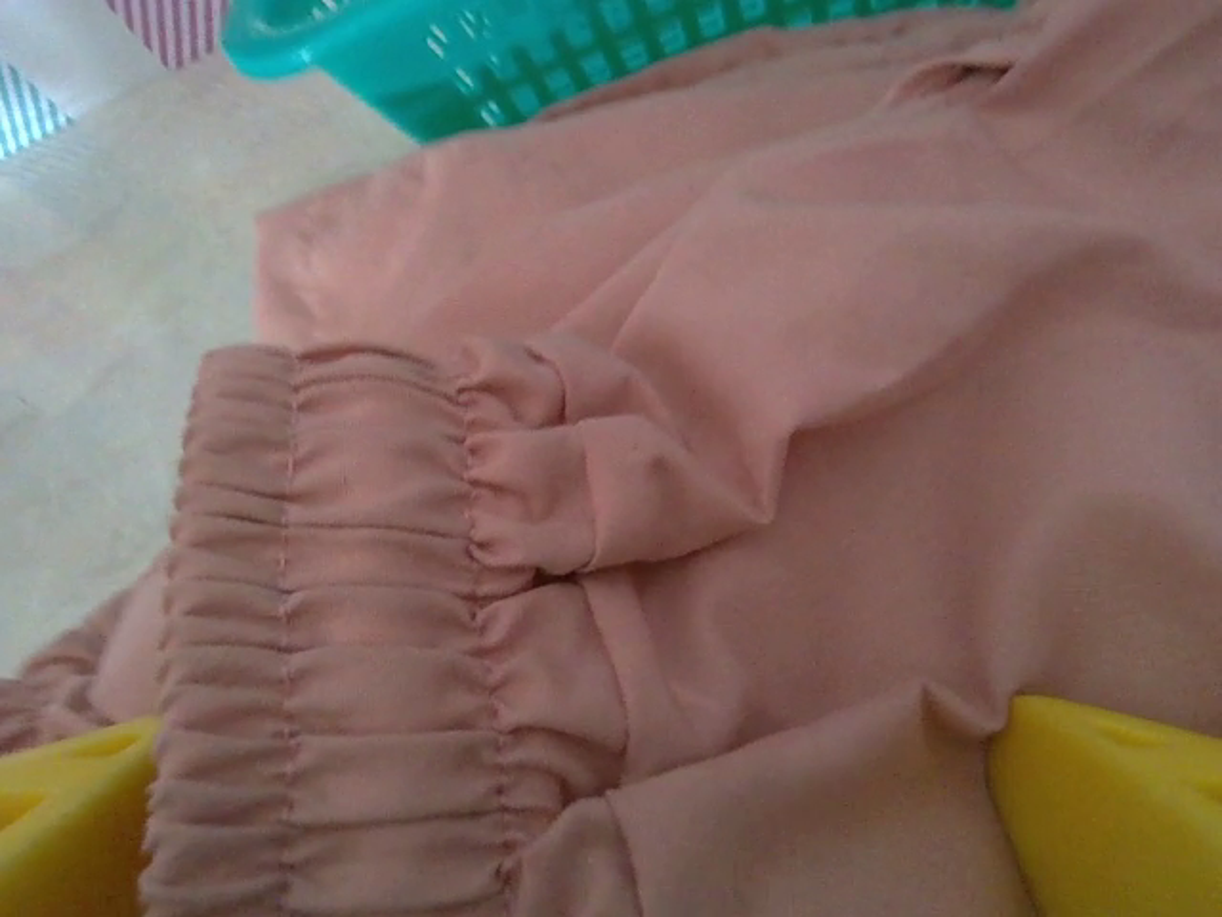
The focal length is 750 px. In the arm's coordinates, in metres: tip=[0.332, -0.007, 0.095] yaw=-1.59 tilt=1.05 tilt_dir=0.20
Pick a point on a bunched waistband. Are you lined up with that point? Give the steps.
Bunched waistband: pixel (344, 631)
Going straight down, the gripper lands at: (614, 744)
Gap right in the image: about -0.021 m
Gap up in the image: about 0.009 m
Image right, in the arm's axes = (cos(yaw), sin(yaw)) = (cos(-1.59), sin(-1.59)) = (-0.019, -1.000)
Image up, in the arm's axes = (-sin(yaw), cos(yaw)) = (1.000, -0.019)
Move = gap right * image right + gap up * image up = -0.021 * (-0.019, -1.000) + 0.009 * (1.000, -0.019) = (0.009, 0.021) m
Goal = tip + move = (0.332, -0.007) + (0.009, 0.021) = (0.341, 0.014) m
Distance to move = sqrt(0.009^2 + 0.021^2) = 0.023 m
Lined up (within 0.02 m)? 0.023 >= 0.02, so no
